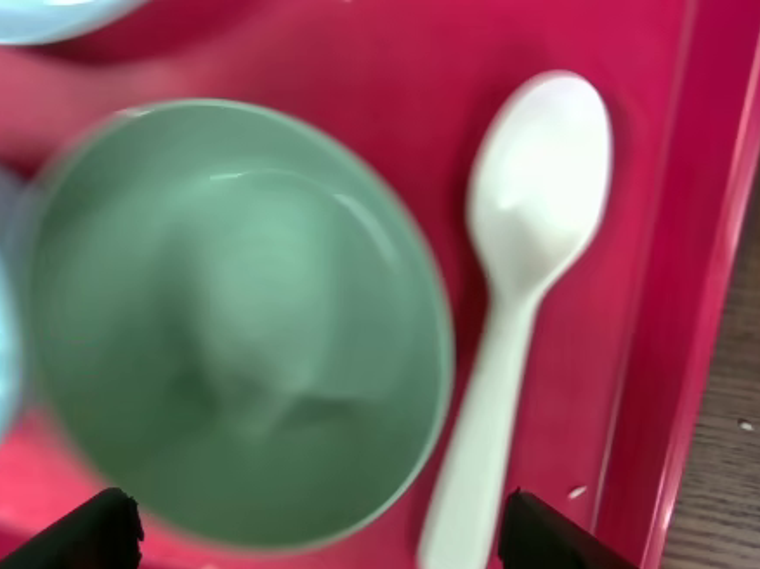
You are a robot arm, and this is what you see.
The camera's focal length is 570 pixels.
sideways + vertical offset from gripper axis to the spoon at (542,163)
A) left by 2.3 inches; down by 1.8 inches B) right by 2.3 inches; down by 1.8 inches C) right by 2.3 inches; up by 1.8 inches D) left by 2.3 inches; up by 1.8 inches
C
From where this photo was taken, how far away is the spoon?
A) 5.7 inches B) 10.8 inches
A
